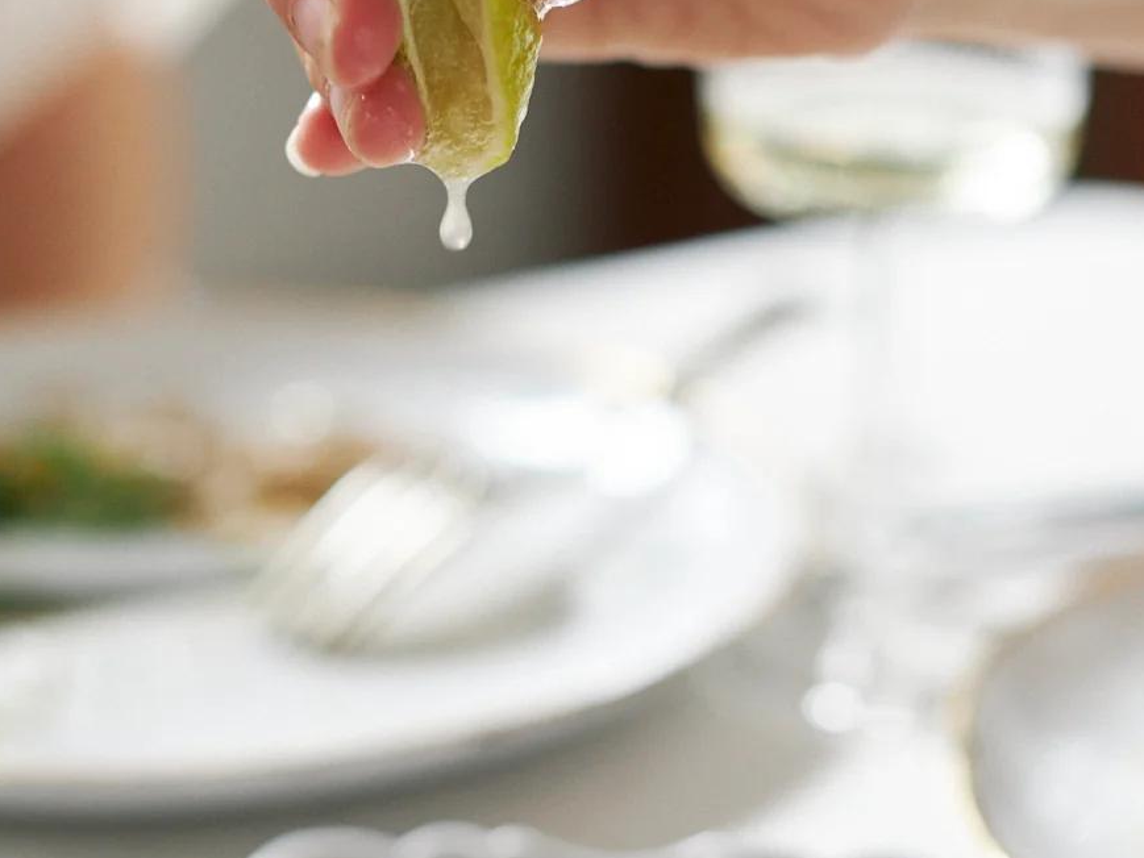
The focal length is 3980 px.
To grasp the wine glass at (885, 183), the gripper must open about 6.5 cm.
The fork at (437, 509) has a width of 2.3 cm.
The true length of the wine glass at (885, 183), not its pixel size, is 15.2 cm.
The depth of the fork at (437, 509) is 86.2 cm.
